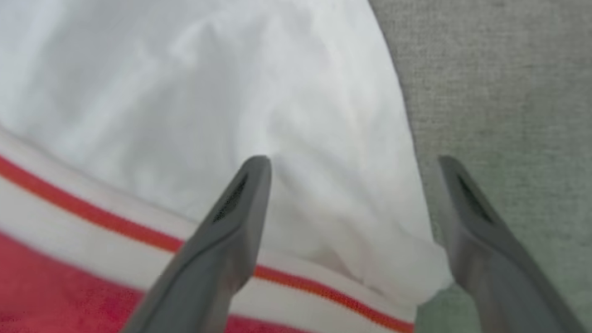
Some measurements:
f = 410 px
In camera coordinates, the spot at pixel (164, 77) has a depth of 0.130 metres.
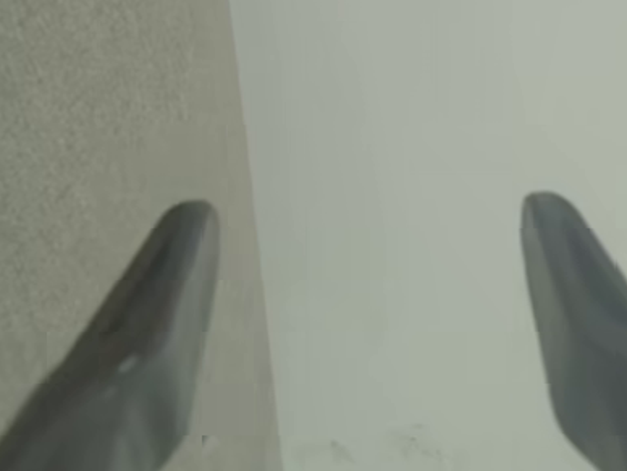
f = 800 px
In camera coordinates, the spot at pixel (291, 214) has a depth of 0.774 metres.
